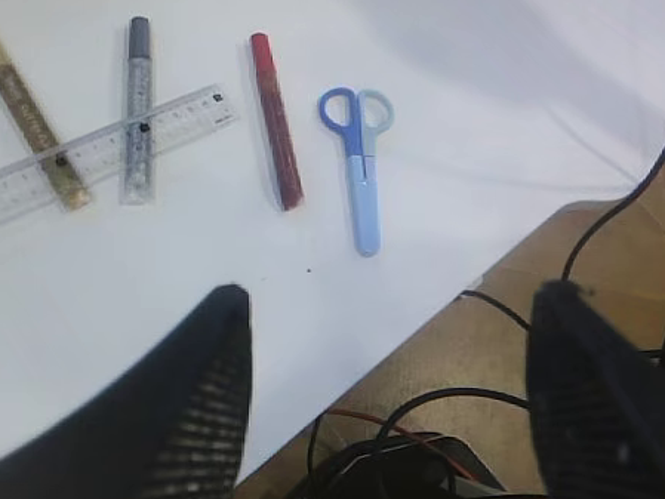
1. Dragging the mouse pointer from the silver pen seen at [138, 139] to the scissors in this image, which way would it move, right or left?
right
2. If the scissors were pushed directly away from the silver pen seen at [138, 139], would it move to the left or right in the image?
right
